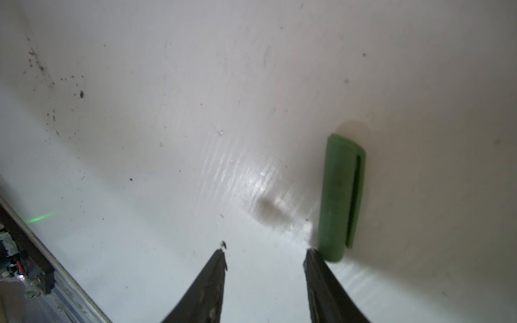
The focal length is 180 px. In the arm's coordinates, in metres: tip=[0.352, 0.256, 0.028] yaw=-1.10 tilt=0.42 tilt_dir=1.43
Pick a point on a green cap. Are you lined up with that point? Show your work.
Green cap: at (339, 196)
Spot straight below the gripper: (274, 235)
Gap right in the picture ~ 0.034 m
Gap up in the picture ~ 0.034 m
Picture right, in the arm's axes = (cos(yaw), sin(yaw)) = (cos(-1.10), sin(-1.10)) = (0.454, -0.891)
Picture up, in the arm's axes = (-sin(yaw), cos(yaw)) = (0.891, 0.454)
Move = gap right * picture right + gap up * picture up = 0.034 * (0.454, -0.891) + 0.034 * (0.891, 0.454) = (0.046, -0.015) m
Goal = tip + move = (0.352, 0.256) + (0.046, -0.015) = (0.398, 0.241) m
Distance to move = sqrt(0.046**2 + (-0.015)**2) = 0.048 m
Lined up (within 0.02 m)? 0.048 >= 0.02, so no
